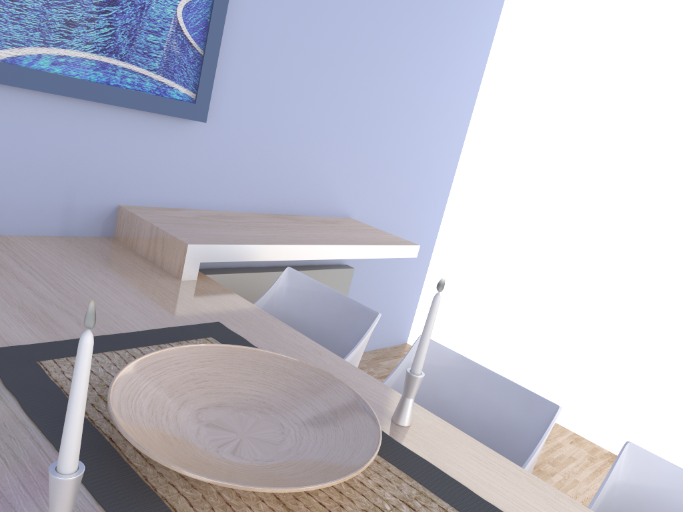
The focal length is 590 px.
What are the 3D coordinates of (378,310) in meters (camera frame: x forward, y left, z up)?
(3.59, -0.22, -0.33)

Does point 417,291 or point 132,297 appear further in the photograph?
point 417,291

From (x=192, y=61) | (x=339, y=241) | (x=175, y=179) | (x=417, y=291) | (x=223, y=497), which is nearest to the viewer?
(x=223, y=497)

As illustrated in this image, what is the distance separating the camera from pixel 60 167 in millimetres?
1959

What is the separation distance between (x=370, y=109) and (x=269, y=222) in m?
0.87

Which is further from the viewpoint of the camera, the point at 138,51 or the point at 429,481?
the point at 138,51

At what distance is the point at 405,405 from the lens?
4.28 feet

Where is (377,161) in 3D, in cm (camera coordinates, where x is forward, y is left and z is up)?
(313, -19, 50)

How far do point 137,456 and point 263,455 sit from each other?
0.21 m

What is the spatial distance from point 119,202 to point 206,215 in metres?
0.33

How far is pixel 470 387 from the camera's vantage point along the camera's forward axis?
5.42 feet

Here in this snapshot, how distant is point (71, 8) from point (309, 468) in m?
1.53

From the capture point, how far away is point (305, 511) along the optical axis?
95 centimetres

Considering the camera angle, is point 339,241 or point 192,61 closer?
point 192,61

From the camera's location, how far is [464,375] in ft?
5.46

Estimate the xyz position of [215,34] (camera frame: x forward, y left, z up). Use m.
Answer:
(2.13, 0.45, 0.80)

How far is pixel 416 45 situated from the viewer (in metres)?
3.04

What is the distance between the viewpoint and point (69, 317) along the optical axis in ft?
4.71

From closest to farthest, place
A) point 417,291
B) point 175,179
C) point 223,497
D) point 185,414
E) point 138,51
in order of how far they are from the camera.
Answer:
point 223,497 → point 185,414 → point 138,51 → point 175,179 → point 417,291

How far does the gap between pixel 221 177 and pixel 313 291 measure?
0.71 meters

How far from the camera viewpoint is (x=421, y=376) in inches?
50.7

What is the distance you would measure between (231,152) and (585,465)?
2.25 m

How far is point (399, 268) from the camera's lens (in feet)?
11.8
